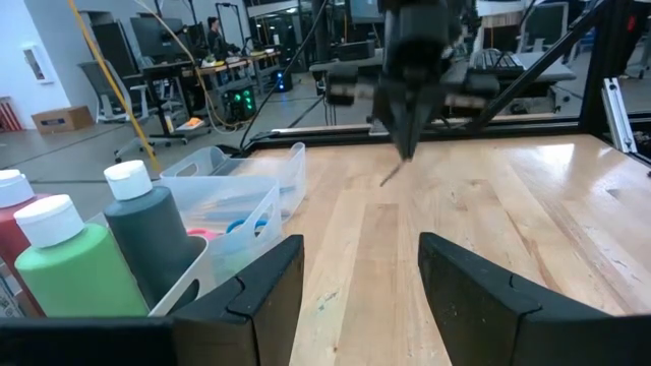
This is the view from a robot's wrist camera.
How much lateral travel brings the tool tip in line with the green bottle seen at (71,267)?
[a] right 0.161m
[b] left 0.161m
b
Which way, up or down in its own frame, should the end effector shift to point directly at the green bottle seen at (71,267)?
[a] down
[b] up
a
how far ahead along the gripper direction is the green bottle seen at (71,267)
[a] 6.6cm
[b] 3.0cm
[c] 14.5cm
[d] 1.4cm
a
